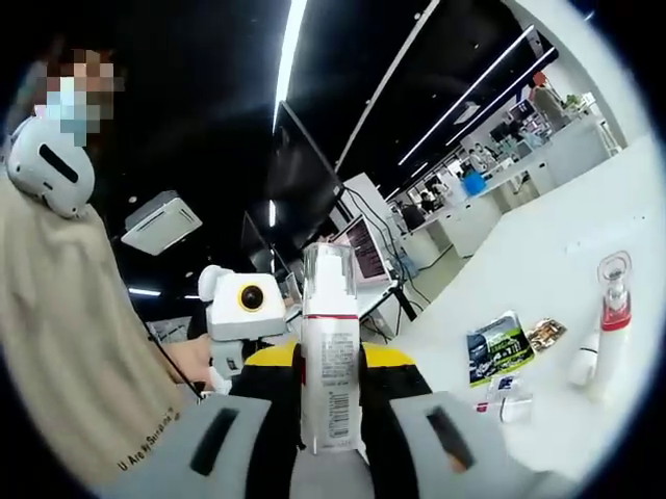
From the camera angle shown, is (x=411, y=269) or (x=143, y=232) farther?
(x=411, y=269)

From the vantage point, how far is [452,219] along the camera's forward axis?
8.650ft

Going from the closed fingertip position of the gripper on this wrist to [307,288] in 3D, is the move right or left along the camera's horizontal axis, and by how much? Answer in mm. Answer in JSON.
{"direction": "left", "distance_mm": 24}

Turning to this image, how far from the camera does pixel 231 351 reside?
16.0 centimetres

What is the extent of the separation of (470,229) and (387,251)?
2.004m

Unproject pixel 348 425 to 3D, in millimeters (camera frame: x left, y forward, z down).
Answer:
(-9, 90, 96)

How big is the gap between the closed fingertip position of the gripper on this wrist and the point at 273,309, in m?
0.099

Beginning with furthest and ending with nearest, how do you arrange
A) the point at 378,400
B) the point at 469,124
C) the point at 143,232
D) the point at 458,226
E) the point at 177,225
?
the point at 469,124
the point at 458,226
the point at 177,225
the point at 143,232
the point at 378,400

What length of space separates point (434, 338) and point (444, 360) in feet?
0.346

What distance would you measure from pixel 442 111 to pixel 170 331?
8528mm

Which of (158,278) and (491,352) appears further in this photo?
(158,278)

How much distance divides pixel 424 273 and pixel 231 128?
346.4 centimetres

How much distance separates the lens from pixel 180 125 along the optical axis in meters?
1.461

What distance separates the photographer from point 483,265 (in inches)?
23.96

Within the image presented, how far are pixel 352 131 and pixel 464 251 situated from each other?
2.537 m

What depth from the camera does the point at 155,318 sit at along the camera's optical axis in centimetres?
450.7

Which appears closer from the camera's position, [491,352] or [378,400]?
[378,400]

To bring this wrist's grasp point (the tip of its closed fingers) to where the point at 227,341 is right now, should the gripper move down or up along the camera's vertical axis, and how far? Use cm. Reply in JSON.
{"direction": "down", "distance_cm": 2.9}

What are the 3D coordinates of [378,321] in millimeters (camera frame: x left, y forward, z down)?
(-473, 2090, 738)

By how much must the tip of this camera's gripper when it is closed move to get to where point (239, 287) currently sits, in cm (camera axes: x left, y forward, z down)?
(9.4, 5.7, -2.0)

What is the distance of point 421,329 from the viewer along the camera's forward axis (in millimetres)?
542

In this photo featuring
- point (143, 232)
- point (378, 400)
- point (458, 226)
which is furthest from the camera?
point (458, 226)

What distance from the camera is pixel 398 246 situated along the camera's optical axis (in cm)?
401.8

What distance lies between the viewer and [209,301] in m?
0.198

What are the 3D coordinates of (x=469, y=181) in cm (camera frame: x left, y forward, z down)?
(-178.6, 232.2, -87.0)

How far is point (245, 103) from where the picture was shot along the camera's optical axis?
5.549 ft

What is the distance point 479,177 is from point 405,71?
1.783 metres
